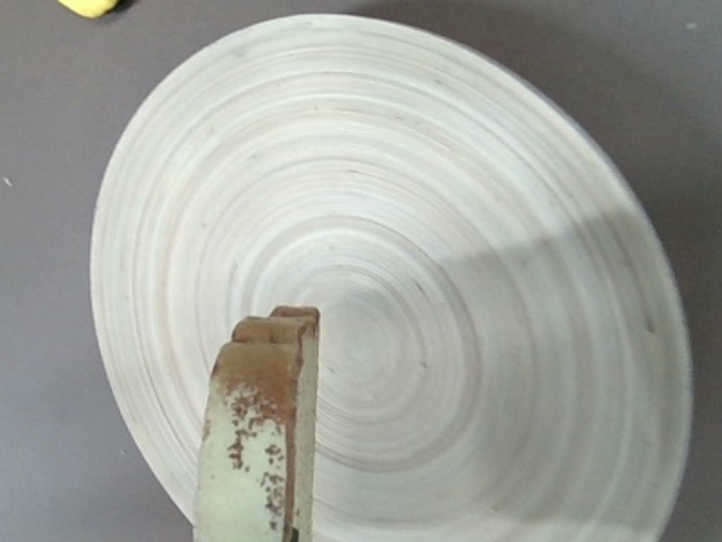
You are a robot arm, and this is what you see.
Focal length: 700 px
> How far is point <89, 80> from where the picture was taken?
0.402 metres
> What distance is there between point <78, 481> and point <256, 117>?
0.361 metres
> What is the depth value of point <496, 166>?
0.267 metres
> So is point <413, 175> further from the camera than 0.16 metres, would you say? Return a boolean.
true
